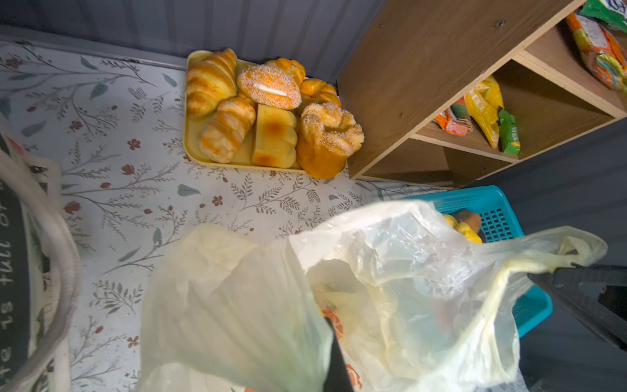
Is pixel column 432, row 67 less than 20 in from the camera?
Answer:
Yes
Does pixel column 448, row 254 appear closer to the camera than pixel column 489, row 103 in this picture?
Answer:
Yes
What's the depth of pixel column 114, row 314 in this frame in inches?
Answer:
11.6 in
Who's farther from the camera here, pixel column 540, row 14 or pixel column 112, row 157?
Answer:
Pixel column 112, row 157
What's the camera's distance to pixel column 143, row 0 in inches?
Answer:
14.6 in
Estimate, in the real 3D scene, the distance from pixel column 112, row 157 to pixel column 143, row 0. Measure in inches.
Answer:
9.2 in
